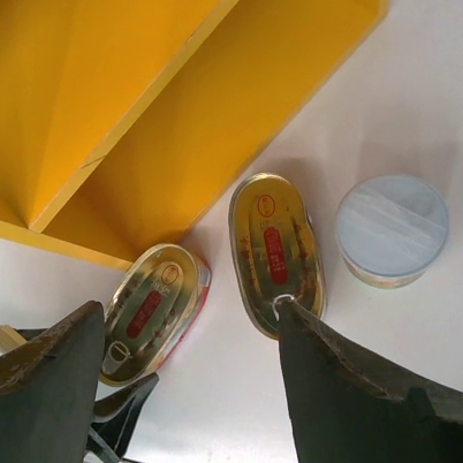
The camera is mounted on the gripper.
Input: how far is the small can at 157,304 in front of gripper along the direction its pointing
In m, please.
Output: Approx. 0.148 m
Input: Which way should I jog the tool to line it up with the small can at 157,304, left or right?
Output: Left
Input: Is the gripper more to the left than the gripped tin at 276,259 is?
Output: Yes
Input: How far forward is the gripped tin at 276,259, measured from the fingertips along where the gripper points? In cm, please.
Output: Approx. 15.9 cm
